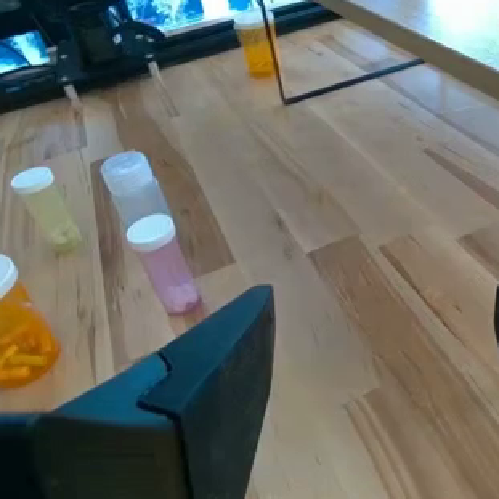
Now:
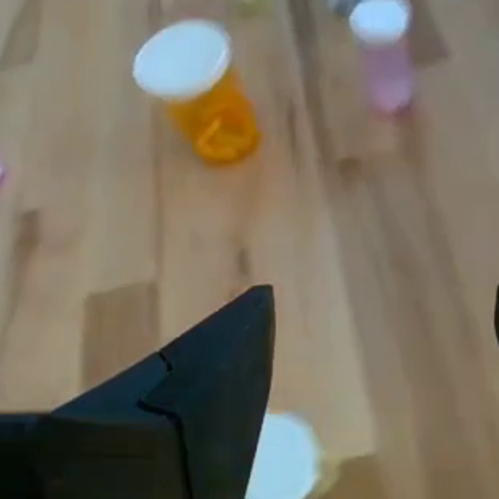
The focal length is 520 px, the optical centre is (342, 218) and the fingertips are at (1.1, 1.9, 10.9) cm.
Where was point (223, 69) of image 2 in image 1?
[8, 287]
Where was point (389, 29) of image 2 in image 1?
[158, 236]
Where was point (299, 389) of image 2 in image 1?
out of view
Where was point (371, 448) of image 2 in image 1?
out of view
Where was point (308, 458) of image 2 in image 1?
out of view
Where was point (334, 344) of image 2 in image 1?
out of view
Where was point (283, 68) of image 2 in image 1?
[89, 291]
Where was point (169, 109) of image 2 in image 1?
out of view
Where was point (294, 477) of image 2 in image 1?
out of view
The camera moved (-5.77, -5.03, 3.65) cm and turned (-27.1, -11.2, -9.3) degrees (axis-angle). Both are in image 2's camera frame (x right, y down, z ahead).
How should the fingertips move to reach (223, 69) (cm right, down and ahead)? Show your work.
Same point in image 1: (8, 287)
Lens distortion: small
With the camera's turn undone = (8, 287) rotated by (27.1, 11.2, 9.3) degrees = (133, -8)
Shift in x = 133 - 223 = -90 px
Pixels from centre = 133 - 342 = -209 px
Depth = (focal length * move right - pixels from centre * move ahead) / shift = (520 * (-5.77) - (-209) * 3.65) / (-90) = (-3000.4 - (-762.85)) / (-90) = -2237.55 / (-90) = 24.9 cm
Right of the camera = (x - centre x) * depth / focal length = (223 - 342) * 24.9 / 520 = -5.7 cm
Down from the camera = (y - centre y) * depth / focal length = (69 - 218) * 24.9 / 520 = -7.1 cm
From the fingertips = (right, down, depth) - fingertips = (-5.7, -7.1, 24.9) - (1.1, 1.9, 10.9) = (-6.8, -9.0, 14.0) cm
Between the fingers? no
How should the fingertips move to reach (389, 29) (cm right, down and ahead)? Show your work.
Same point in image 1: (158, 236)
Lens distortion: small
With the camera's turn undone = (158, 236) rotated by (27.1, 11.2, 9.3) degrees = (274, -45)
Shift in x = 274 - 389 = -115 px
Pixels from centre = 274 - 342 = -68 px
Depth = (focal length * move right - pixels from centre * move ahead) / shift = (520 * (-5.77) - (-68) * 3.65) / (-115) = (-3000.4 - (-248.2)) / (-115) = -2752.2 / (-115) = 23.9 cm
Right of the camera = (x - centre x) * depth / focal length = (389 - 342) * 23.9 / 520 = 2.2 cm
Down from the camera = (y - centre y) * depth / focal length = (29 - 218) * 23.9 / 520 = -8.7 cm
From the fingertips = (right, down, depth) - fingertips = (2.2, -8.7, 23.9) - (1.1, 1.9, 10.9) = (1.1, -10.6, 13.0) cm
Between the fingers? no
